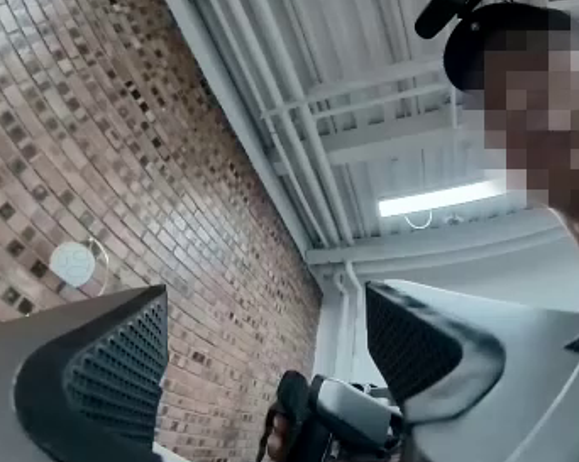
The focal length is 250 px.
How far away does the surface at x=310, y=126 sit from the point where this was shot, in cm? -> I'd estimate 178 cm.
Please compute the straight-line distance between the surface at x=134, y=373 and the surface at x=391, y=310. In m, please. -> They're about 0.10 m apart.
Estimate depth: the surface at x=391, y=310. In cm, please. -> That's 10 cm.
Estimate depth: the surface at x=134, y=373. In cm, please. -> Roughly 8 cm from the viewpoint.
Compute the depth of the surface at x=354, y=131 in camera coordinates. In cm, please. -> Close to 223 cm.
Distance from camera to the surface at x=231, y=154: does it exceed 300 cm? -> No.
